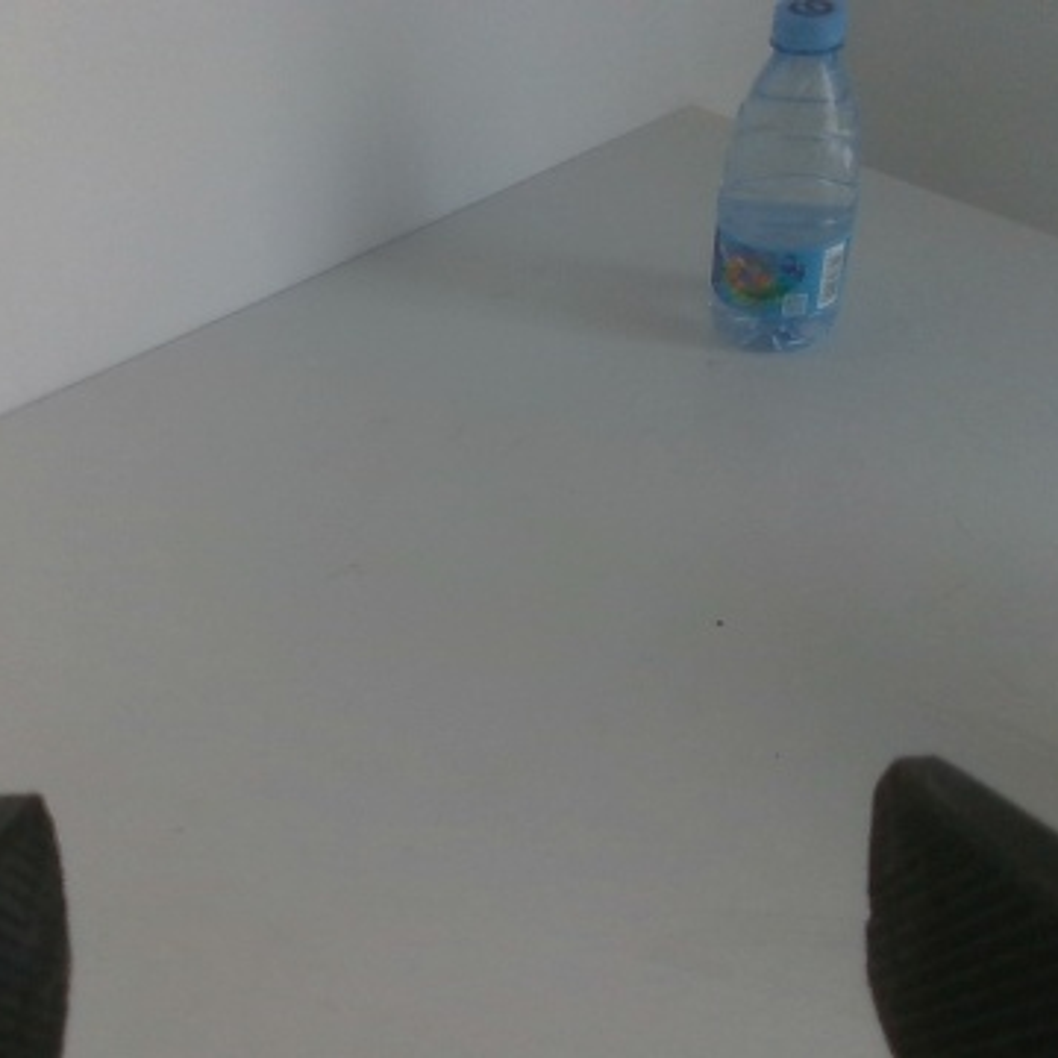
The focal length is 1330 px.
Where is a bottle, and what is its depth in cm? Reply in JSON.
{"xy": [786, 192], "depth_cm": 61.8}
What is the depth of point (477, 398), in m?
0.646
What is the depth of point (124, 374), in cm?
67.4
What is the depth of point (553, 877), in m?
0.442
